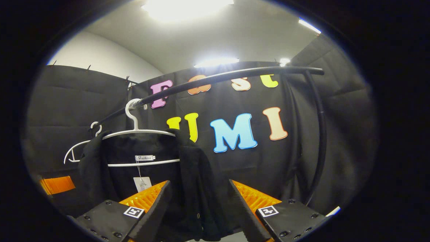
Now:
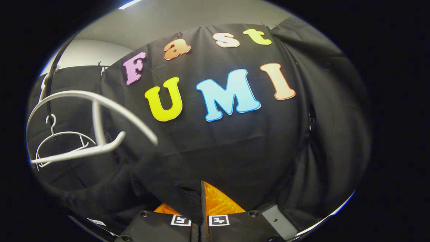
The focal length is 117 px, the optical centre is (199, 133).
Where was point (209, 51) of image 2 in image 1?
[225, 92]
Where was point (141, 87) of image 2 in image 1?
[165, 113]
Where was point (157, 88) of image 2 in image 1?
[179, 118]
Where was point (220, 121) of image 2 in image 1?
[224, 153]
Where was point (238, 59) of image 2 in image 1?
[246, 102]
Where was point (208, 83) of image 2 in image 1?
[220, 122]
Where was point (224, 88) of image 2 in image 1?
[232, 128]
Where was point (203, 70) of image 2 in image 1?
[217, 110]
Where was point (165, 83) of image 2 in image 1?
[186, 116]
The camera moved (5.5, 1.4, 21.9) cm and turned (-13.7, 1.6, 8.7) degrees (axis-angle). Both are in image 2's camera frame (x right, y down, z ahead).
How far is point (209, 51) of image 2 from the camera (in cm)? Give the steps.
In image 1: (225, 92)
Lens distortion: too large to triangulate
Depth by eye ≈ 64.9 cm
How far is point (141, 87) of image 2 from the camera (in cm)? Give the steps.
In image 1: (165, 113)
Lens distortion: too large to triangulate
Depth by eye ≈ 78.3 cm
